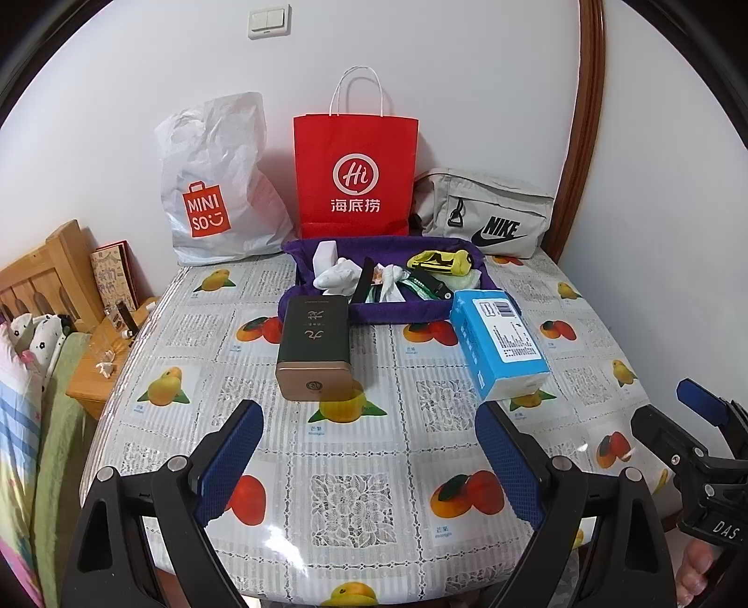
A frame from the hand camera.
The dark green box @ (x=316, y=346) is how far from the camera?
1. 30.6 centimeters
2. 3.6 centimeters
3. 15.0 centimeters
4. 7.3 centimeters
1.
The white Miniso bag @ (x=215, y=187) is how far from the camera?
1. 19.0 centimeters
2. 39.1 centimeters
2.
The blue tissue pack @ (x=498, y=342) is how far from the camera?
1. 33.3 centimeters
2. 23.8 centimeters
1.
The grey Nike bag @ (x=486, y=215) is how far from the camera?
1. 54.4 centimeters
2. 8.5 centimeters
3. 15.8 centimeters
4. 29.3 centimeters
1.
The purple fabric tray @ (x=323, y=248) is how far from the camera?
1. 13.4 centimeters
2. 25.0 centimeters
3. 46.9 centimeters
3.
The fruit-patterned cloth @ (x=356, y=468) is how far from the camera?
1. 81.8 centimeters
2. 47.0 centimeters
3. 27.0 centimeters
3.
